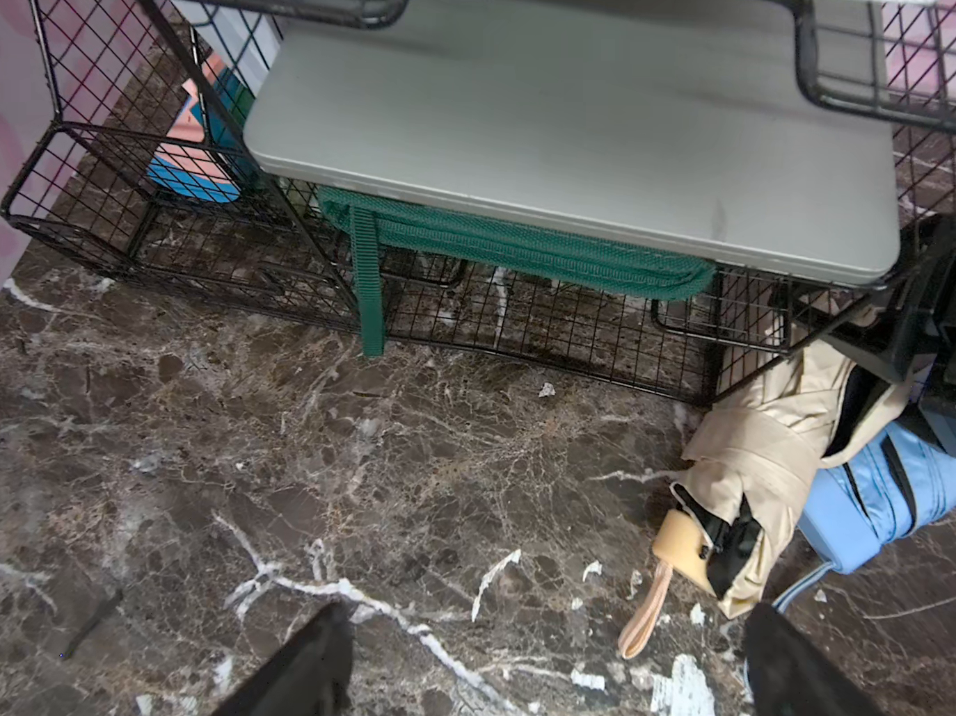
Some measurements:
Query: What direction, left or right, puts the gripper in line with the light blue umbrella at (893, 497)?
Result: Right
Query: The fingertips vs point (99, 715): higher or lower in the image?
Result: Higher
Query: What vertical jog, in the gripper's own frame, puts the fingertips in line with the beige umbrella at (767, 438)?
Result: 4.8 cm down
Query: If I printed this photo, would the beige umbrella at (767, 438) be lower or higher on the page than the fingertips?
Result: Higher
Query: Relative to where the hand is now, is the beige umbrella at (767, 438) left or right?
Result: Right
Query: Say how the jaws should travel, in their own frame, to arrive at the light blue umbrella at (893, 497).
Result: 18.5 cm to the right; 8.5 cm down; 12.9 cm forward
